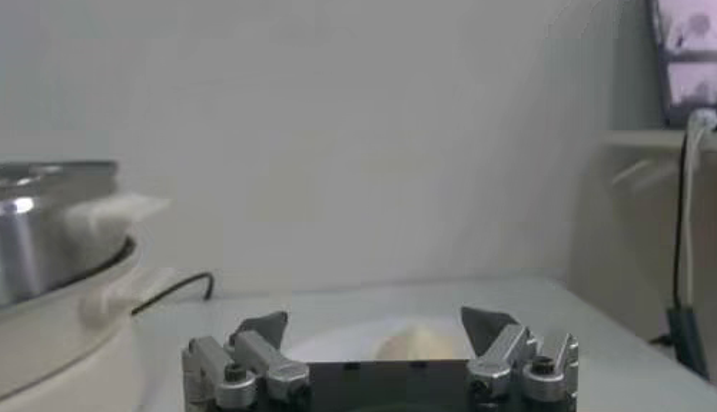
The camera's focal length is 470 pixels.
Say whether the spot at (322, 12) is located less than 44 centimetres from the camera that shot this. no
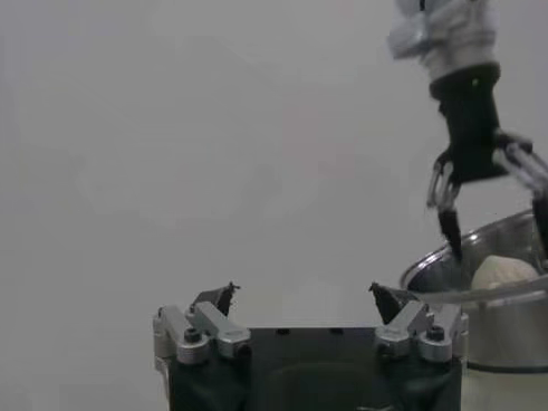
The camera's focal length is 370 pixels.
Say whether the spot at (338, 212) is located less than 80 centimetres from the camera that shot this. yes
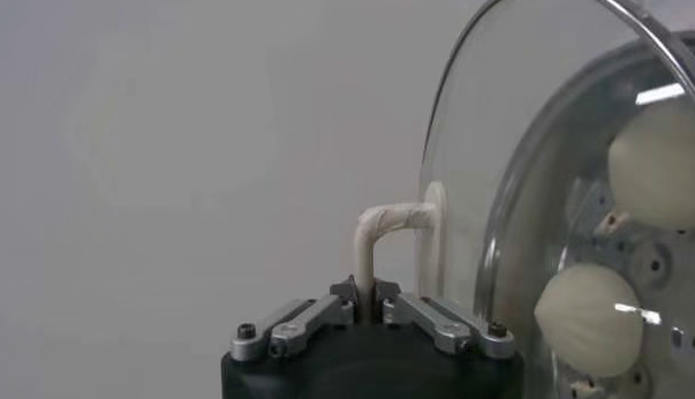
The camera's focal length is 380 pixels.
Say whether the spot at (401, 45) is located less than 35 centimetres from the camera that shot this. no
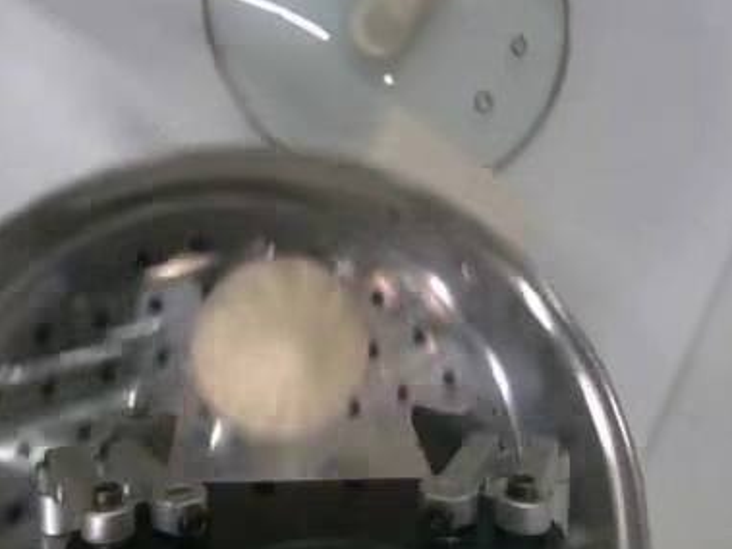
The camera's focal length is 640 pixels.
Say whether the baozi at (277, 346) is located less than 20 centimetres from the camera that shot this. no
